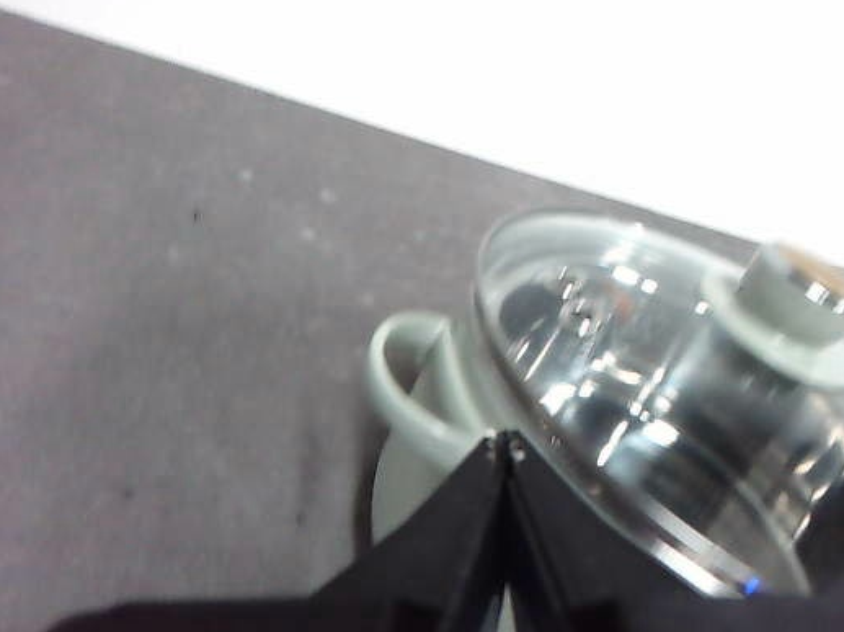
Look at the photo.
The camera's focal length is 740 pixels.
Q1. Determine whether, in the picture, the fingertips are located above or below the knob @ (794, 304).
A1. Below

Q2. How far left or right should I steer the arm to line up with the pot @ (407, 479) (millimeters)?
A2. 38 millimeters left

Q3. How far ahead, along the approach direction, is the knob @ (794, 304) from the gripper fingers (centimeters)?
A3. 14.1 centimeters

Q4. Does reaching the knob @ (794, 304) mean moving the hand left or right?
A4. Right

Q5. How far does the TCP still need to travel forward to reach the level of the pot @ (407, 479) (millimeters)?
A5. 136 millimeters

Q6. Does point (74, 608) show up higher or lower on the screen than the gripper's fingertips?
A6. Lower

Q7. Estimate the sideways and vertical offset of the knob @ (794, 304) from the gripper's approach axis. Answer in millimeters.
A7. 107 millimeters right, 23 millimeters down

